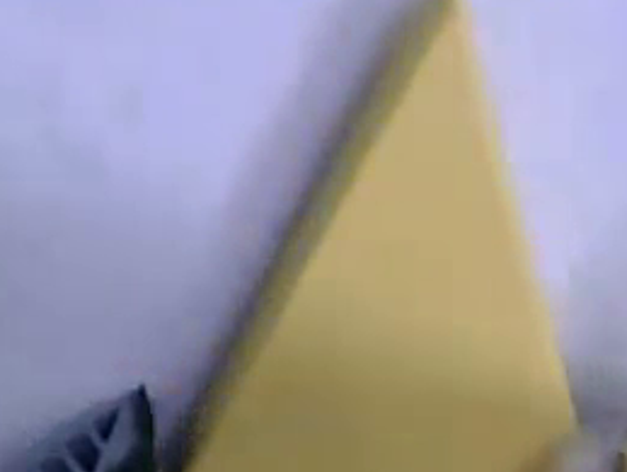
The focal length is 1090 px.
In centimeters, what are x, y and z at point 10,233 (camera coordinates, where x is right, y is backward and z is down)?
(-3.1, -10.9, 0.0)

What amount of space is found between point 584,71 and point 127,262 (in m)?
0.049

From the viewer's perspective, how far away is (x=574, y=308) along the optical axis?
11.7cm

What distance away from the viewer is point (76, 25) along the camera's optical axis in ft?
0.334

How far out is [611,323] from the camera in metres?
0.118

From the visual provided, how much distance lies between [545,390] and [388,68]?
36 millimetres

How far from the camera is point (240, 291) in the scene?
0.113 m

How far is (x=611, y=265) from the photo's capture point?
116 millimetres

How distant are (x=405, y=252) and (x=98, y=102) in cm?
3.3

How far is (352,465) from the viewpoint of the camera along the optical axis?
0.115 m

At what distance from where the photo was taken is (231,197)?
109mm

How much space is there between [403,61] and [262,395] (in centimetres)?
3.6

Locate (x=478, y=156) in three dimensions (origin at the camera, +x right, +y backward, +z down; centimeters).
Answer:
(1.5, -10.3, -0.7)

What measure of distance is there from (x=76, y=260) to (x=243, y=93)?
24 millimetres

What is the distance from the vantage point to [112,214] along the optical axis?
0.357 feet

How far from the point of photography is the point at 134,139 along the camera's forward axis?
10.6cm

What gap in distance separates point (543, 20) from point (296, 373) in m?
0.042

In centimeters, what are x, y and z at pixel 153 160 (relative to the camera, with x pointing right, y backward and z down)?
(-1.6, -10.7, -0.7)
